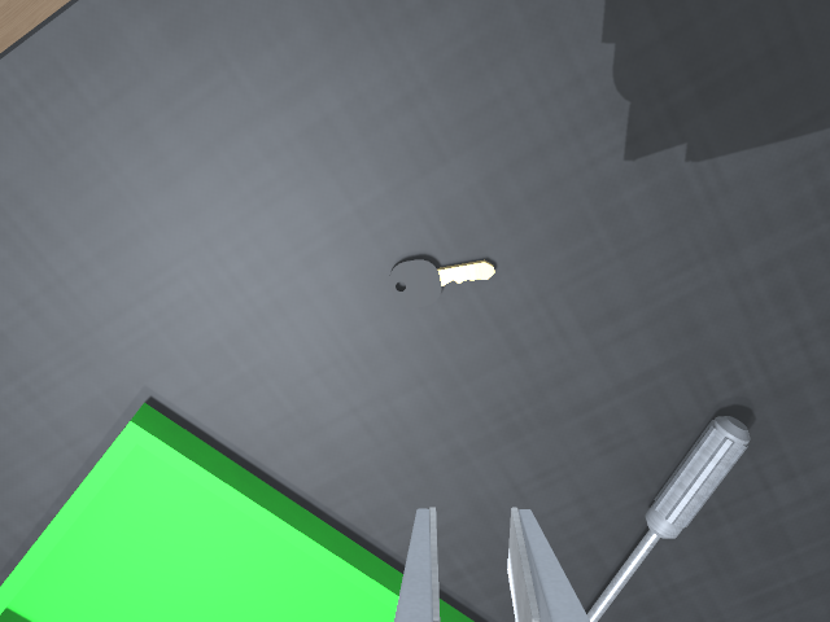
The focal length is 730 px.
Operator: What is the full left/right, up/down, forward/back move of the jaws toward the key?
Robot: The fingertips need to go 5 millimeters left, 2 millimeters up and 144 millimeters forward.
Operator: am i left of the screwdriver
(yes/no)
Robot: Yes
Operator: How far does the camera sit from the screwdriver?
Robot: Depth: 293 millimeters.
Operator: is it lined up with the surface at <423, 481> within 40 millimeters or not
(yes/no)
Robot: No
